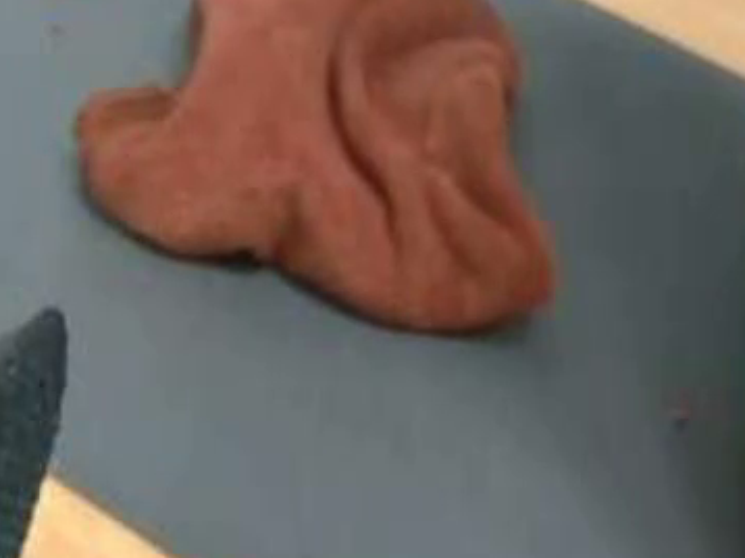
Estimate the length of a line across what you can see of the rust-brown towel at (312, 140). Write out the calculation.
True size ~ 11.5 cm
Endpoints: (86, 177), (507, 110)
Size in the image = sqrt((507 - 86)**2 + (177 - 110)**2) = 426 px
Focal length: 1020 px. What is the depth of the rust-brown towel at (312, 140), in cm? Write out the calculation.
Distance from the camera = focal length * true size / size in the image = 1020 * 11.5 / 426 = 27.5 cm
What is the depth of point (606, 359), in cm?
28.9
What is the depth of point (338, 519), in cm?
21.7
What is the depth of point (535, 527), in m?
0.231
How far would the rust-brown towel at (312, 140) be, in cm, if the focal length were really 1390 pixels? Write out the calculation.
Distance from the camera = focal length * true size / size in the image = 1390 * 11.5 / 426 = 37.5 cm
